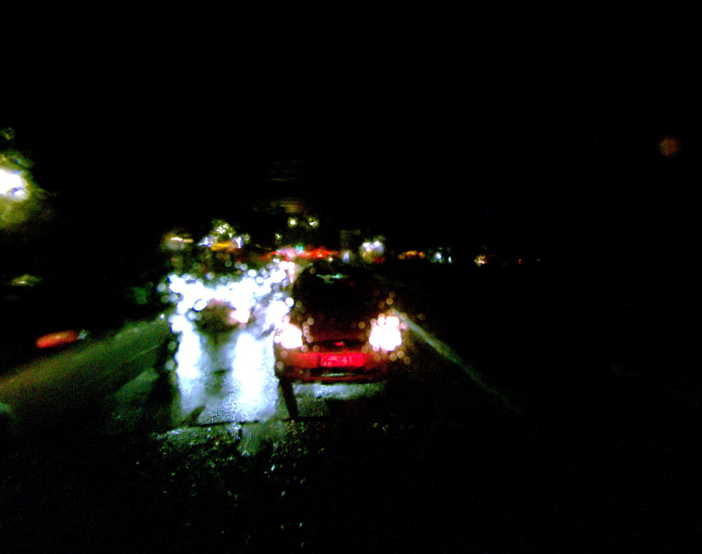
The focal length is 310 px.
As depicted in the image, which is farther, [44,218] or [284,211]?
[284,211]

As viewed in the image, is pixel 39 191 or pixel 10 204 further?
pixel 39 191

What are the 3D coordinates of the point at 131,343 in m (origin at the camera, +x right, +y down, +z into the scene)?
(-2.50, 0.75, 3.43)

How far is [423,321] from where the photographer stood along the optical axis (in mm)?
7299

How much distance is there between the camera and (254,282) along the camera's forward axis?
9.38 meters

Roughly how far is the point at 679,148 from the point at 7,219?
17.2 meters

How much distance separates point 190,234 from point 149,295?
2334cm

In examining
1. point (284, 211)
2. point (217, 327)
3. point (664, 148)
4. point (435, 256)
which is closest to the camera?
point (664, 148)

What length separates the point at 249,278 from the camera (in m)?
10.2

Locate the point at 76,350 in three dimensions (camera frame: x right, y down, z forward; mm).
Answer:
(-2488, 661, 2709)

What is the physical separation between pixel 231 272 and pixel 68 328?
17.7 feet

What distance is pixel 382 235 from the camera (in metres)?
62.2

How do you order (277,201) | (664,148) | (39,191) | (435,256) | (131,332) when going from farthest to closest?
(435,256) > (277,201) > (39,191) > (131,332) > (664,148)

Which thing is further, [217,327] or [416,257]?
[416,257]

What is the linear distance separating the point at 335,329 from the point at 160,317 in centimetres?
254

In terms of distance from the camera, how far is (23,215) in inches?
437

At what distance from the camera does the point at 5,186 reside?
34.1 feet

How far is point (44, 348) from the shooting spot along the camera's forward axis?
263 cm

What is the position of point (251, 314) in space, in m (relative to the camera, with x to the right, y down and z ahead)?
(-2.83, 1.04, 8.63)

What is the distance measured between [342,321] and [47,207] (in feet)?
50.0

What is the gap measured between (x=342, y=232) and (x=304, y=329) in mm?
38363

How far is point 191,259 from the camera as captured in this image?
24993 mm

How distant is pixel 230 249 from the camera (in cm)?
1866
